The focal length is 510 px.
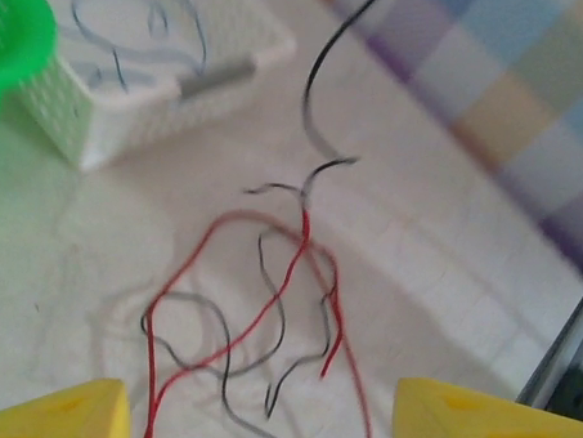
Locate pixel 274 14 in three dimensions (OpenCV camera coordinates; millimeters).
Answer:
(-21, -250, 616)

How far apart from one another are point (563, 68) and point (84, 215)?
1.843ft

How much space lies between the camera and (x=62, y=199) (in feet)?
1.111

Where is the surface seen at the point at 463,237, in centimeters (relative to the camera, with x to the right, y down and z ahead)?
(17.7, 1.9, 53.4)

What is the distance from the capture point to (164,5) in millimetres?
499

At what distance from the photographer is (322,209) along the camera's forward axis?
1.500 ft

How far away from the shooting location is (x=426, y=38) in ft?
2.286

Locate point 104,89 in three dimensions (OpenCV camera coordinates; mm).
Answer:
(-155, -107, 408)

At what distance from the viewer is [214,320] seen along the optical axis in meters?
0.344

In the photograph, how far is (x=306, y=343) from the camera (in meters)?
0.369

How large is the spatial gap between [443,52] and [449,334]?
0.411m

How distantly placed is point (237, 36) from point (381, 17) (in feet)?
1.121

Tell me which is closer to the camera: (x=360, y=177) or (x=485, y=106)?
(x=360, y=177)

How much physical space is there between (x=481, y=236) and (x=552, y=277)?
0.315 ft

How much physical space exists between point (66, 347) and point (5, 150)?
0.150m

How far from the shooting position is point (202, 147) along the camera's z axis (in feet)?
1.411

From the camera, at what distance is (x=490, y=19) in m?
0.639

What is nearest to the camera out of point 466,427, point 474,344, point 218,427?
point 466,427

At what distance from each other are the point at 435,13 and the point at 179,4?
0.361 metres

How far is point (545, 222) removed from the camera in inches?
26.88

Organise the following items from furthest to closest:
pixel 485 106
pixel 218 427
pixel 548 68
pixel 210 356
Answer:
pixel 485 106, pixel 548 68, pixel 210 356, pixel 218 427

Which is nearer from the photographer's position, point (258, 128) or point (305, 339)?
point (305, 339)

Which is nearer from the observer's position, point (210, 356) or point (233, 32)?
point (210, 356)
